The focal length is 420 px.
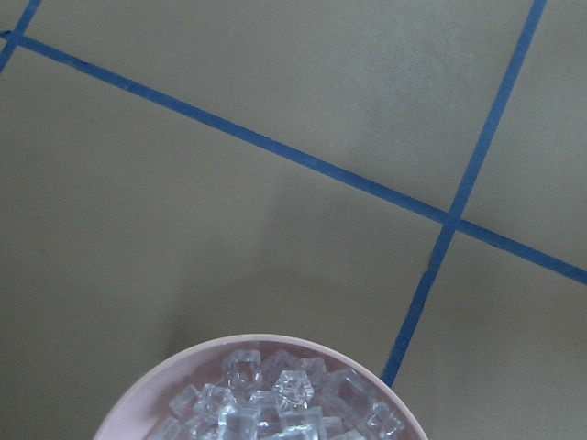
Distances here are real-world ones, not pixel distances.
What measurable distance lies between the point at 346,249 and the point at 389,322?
64 mm

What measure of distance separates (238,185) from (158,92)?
108 millimetres

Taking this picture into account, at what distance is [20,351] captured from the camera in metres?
0.335

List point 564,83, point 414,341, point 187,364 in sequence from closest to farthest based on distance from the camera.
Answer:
point 187,364 < point 414,341 < point 564,83

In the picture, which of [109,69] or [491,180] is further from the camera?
[109,69]

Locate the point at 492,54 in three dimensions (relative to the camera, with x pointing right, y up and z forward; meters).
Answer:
(0.165, 0.136, 0.352)

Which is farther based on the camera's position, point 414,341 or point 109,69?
point 109,69

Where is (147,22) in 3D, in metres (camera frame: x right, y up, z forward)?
(-0.128, 0.171, 0.368)

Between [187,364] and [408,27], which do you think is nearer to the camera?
[187,364]

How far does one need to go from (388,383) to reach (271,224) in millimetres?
152

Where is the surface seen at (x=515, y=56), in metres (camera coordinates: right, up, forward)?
(0.184, 0.135, 0.351)

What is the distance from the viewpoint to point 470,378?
0.319 metres

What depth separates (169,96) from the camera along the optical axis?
358 millimetres

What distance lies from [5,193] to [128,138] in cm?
11.2

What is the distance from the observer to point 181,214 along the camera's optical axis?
34.4cm

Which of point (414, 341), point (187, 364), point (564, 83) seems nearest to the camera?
point (187, 364)

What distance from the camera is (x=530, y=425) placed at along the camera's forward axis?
0.313 metres

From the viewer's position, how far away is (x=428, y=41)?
35.6 centimetres

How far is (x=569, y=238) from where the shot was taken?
33.0 cm

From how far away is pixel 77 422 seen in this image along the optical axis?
1.068 ft

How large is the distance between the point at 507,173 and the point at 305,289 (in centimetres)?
18.5

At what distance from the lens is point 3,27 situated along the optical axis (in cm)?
37.3

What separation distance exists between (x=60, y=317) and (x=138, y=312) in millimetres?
64
